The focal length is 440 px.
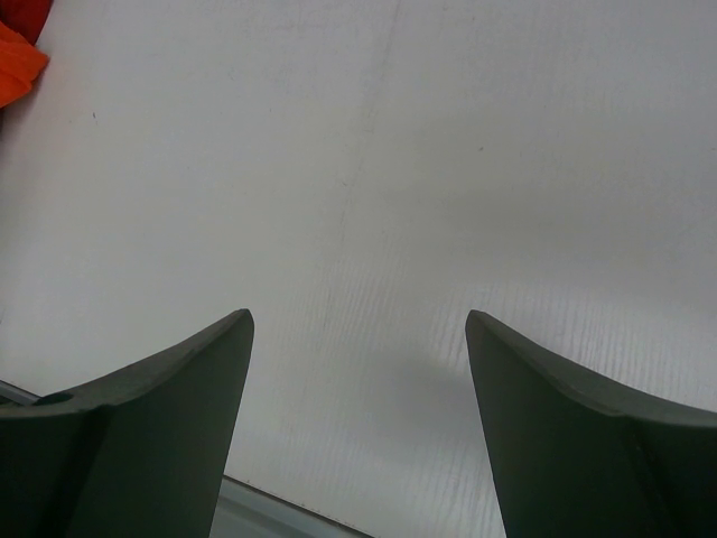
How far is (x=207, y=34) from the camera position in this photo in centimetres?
40.3

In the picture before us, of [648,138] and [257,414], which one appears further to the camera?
[257,414]

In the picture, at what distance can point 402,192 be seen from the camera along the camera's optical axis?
11.98 inches

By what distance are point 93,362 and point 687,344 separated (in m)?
0.432

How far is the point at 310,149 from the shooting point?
33.8 cm

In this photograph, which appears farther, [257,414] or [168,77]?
[168,77]

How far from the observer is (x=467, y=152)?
0.962 ft

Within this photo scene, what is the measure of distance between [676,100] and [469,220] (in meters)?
0.136

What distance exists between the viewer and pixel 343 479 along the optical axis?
282 millimetres

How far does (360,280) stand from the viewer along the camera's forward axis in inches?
11.93

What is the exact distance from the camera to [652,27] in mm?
268

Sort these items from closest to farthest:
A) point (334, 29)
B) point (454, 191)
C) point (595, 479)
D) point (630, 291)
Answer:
point (595, 479), point (630, 291), point (454, 191), point (334, 29)

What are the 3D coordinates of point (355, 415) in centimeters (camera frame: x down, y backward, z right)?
(9.2, -28.7, -0.3)

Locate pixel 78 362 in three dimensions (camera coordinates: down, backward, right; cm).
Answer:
(7.7, -38.1, -24.7)

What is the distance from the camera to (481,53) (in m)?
0.304

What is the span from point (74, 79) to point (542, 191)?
0.483 metres

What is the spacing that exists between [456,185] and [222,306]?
19.7 centimetres
